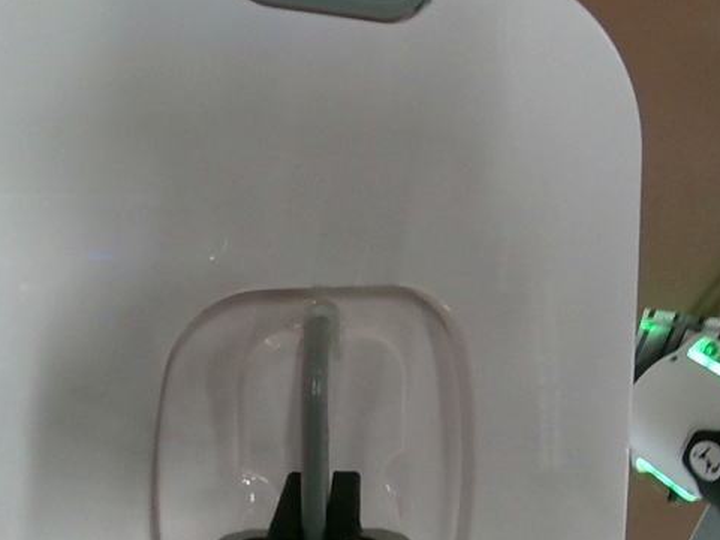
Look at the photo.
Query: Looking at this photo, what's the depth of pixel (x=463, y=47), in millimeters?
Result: 200 millimeters, roughly.
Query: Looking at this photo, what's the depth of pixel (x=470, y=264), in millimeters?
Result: 207 millimeters, roughly.
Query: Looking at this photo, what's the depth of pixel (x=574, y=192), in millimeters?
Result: 213 millimeters, roughly.
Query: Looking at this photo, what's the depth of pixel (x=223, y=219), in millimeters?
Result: 180 millimeters, roughly.
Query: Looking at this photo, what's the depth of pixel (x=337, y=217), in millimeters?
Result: 191 millimeters, roughly.
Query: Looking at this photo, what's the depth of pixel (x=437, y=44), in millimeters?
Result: 197 millimeters, roughly.
